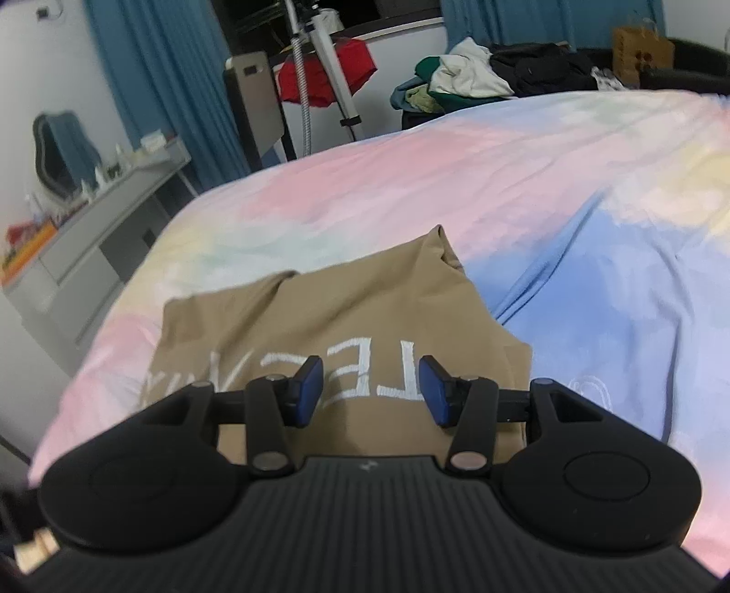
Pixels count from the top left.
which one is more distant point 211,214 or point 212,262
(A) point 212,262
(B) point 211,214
B
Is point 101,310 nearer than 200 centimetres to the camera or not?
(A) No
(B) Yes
B
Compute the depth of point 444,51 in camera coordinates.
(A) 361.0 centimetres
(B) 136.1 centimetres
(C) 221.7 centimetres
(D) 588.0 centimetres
B
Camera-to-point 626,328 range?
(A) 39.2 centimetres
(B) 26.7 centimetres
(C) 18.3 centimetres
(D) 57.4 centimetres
C
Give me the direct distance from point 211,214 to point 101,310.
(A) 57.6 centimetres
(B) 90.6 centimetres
B
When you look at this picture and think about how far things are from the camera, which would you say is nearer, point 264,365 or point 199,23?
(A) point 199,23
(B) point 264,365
B
